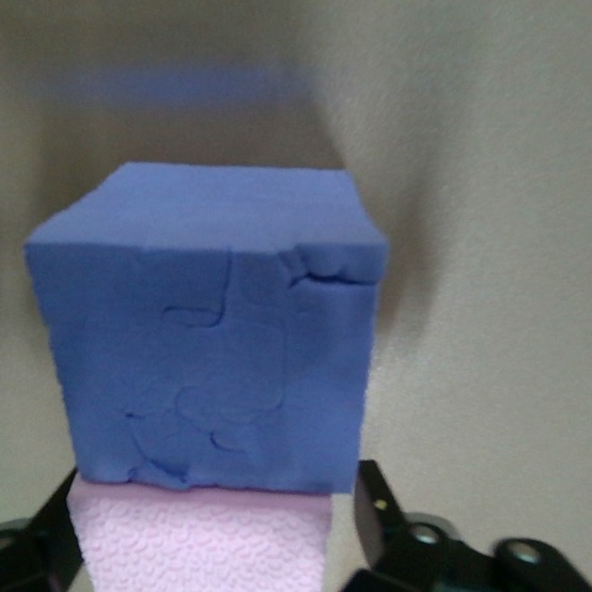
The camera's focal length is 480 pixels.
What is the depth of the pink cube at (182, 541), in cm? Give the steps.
True size ~ 5.9 cm
Endpoints: (76, 533), (325, 553)
Apparent size = sqrt((325 - 76)**2 + (553 - 533)**2) = 250 px
Depth = focal length * true size / apparent size = 480 * 5.9 / 250 = 11.3 cm
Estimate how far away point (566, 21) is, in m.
0.112
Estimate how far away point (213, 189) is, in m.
0.112
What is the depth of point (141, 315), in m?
0.090
